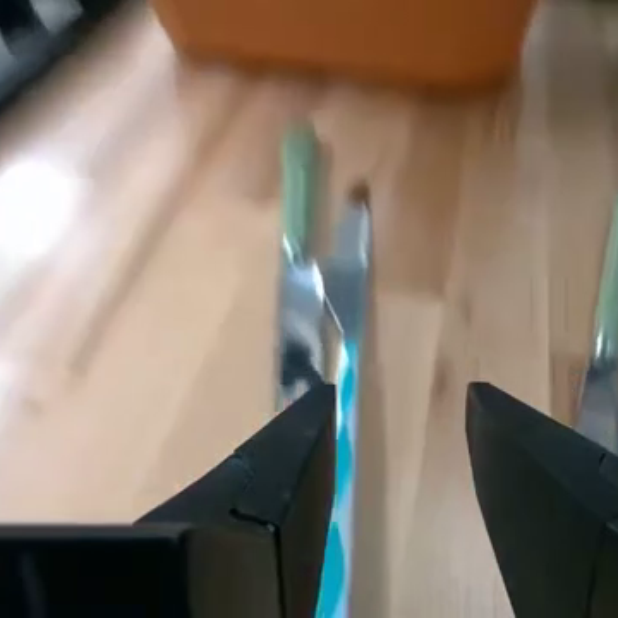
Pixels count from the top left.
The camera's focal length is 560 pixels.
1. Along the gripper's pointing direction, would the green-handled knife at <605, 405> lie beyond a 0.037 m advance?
yes
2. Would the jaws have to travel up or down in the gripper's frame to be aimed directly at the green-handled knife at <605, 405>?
The gripper should go down.
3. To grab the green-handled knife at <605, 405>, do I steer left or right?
Going by the photo, right.
